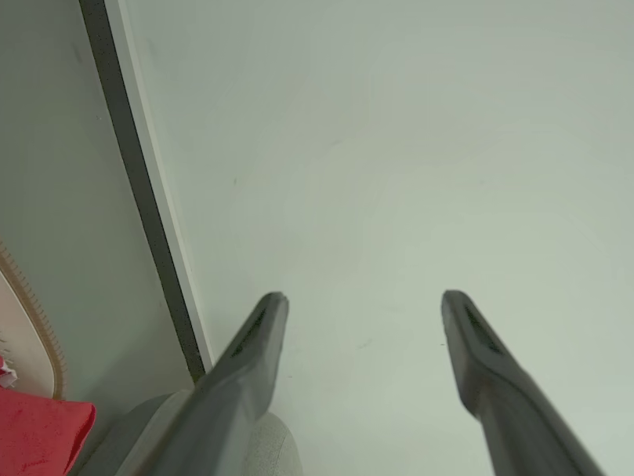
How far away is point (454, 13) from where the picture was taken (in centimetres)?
51.3

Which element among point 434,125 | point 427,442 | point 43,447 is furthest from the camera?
point 427,442

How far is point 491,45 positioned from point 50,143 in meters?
0.630

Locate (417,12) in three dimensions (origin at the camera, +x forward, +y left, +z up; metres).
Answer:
(0.522, -0.135, 0.302)

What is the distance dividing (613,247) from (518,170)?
0.222m

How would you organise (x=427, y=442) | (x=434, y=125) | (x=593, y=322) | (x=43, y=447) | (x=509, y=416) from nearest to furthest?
1. (x=509, y=416)
2. (x=43, y=447)
3. (x=434, y=125)
4. (x=593, y=322)
5. (x=427, y=442)

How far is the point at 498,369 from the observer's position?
69 mm

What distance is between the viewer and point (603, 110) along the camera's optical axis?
51.9 cm

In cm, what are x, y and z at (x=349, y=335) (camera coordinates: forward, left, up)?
(80.7, -7.0, -21.0)

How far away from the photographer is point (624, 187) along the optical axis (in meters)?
0.553

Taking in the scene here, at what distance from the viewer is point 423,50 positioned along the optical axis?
0.541 m

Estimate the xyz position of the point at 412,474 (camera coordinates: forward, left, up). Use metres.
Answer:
(0.994, -0.267, -0.665)

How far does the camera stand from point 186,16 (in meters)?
0.589

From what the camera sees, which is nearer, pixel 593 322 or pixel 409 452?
pixel 593 322

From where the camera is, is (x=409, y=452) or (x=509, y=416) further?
(x=409, y=452)

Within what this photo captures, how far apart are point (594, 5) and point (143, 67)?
25.39 inches

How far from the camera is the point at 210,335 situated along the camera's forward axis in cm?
88.9

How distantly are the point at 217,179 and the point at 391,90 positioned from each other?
332 millimetres

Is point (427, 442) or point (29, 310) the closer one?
point (29, 310)

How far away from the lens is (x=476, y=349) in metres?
0.075

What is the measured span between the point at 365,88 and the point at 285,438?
58.7cm

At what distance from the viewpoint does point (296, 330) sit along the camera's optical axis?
0.830m

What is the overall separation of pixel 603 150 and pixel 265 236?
57.5cm
